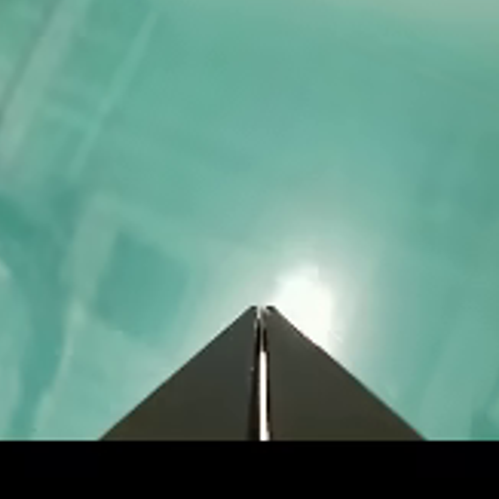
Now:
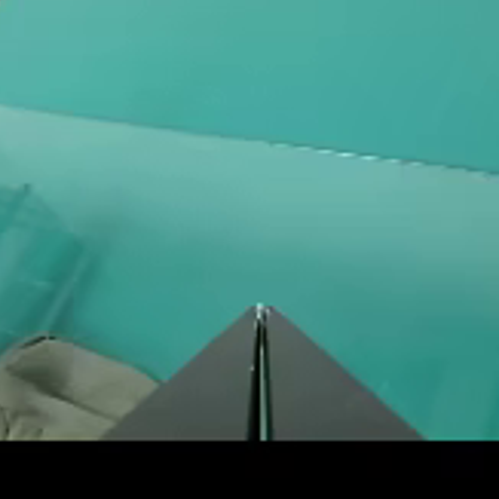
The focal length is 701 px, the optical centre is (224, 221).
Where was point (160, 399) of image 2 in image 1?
on the gripper
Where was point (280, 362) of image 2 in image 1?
on the gripper
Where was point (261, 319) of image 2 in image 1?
on the gripper
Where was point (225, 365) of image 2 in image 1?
on the gripper
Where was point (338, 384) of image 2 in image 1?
on the gripper
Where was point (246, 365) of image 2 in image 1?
on the gripper
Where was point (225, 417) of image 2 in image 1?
on the gripper
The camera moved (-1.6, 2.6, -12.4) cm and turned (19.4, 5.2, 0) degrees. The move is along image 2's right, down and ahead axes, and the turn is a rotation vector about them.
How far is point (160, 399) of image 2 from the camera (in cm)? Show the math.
Same point in image 1: it moves with the camera, so can't triangulate
Depth ≈ 11.8 cm
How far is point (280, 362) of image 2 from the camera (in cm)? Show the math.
Same point in image 1: it moves with the camera, so can't triangulate
Depth ≈ 13.4 cm
